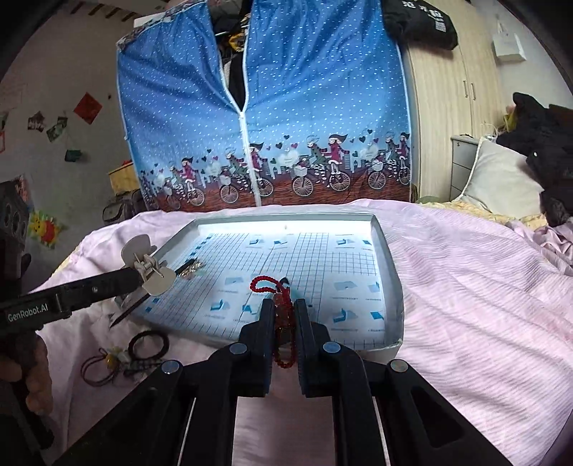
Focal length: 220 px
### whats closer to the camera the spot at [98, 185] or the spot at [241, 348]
The spot at [241, 348]

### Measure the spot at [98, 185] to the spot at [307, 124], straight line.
Approximately 221.9 cm

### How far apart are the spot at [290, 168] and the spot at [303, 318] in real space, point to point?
Approximately 92.3 cm

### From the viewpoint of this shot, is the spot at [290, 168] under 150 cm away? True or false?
True

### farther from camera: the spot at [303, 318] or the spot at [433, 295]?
The spot at [433, 295]

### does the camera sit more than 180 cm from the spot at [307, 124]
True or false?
False

